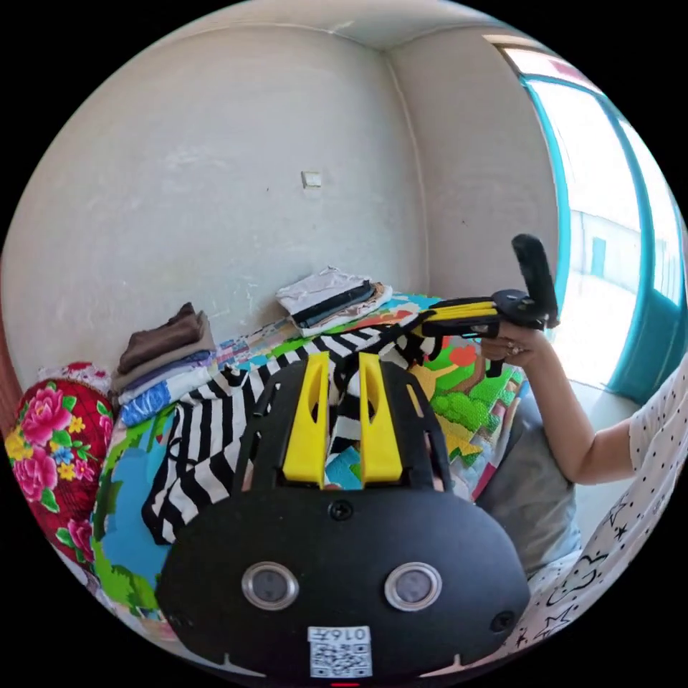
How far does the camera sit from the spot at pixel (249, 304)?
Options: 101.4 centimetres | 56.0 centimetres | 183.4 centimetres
101.4 centimetres
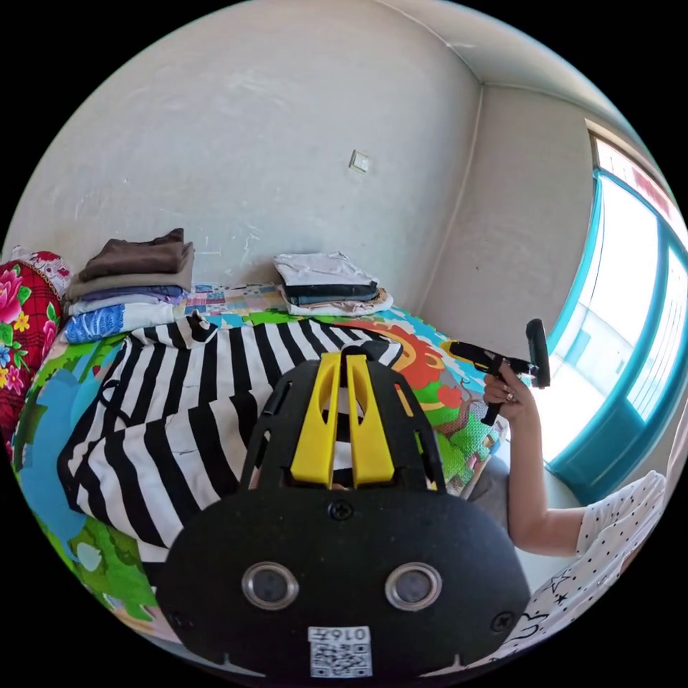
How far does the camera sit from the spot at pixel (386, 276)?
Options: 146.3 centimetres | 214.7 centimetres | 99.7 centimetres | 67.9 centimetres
146.3 centimetres
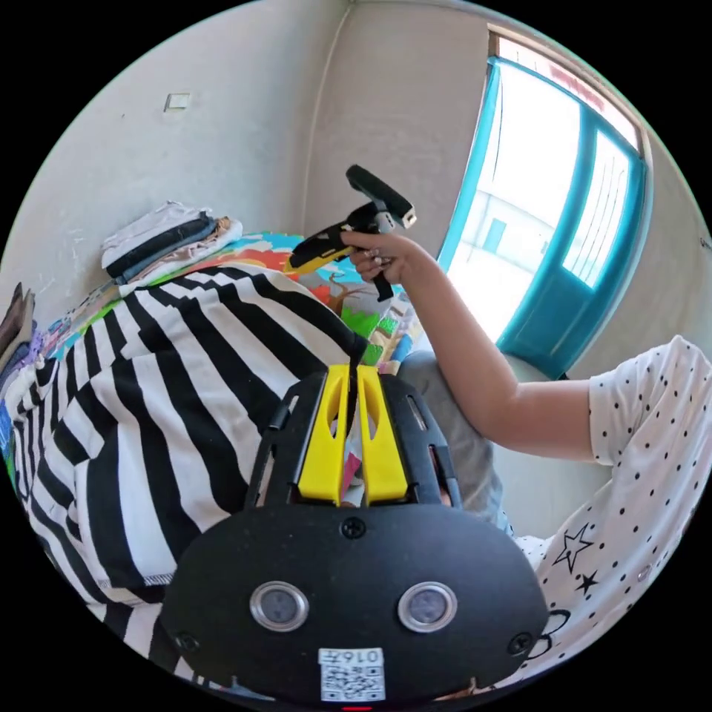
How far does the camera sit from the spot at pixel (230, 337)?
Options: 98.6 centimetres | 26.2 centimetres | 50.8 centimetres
26.2 centimetres
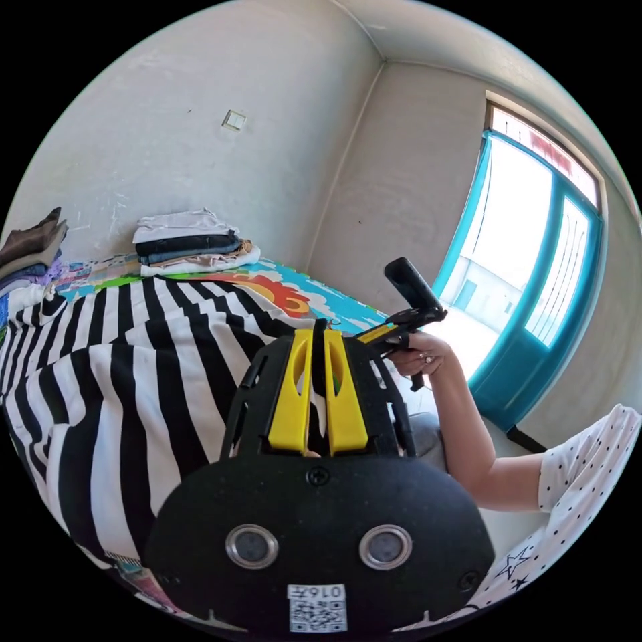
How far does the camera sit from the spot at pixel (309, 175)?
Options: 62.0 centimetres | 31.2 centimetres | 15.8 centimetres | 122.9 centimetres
122.9 centimetres
